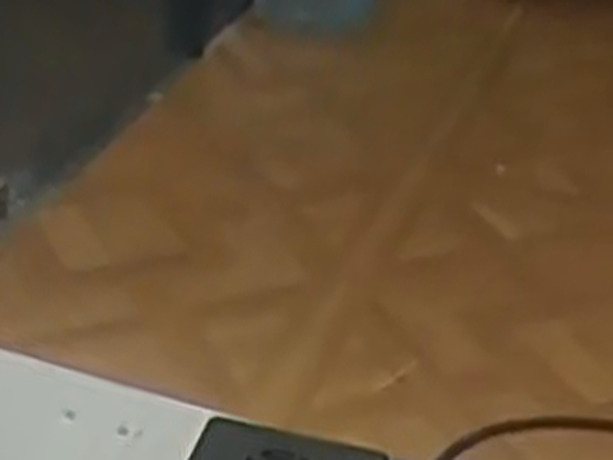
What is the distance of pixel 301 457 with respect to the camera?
0.538 meters

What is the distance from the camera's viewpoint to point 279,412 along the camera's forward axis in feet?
6.568

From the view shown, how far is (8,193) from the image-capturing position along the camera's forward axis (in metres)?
2.091

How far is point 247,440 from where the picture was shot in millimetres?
546

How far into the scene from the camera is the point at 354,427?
189.4 centimetres
